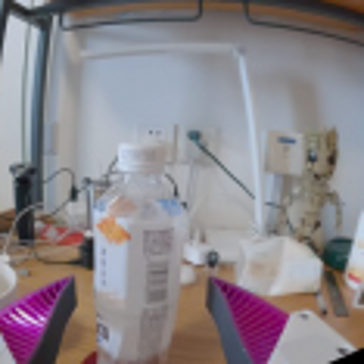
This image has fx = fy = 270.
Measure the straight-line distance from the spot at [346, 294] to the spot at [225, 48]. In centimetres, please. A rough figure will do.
48 cm
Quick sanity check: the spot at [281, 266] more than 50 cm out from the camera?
No
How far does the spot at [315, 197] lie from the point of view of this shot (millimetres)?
429 mm
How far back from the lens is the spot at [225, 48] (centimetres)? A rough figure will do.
46 cm
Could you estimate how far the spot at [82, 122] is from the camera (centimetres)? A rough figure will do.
59 cm
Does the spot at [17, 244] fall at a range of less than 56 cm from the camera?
Yes
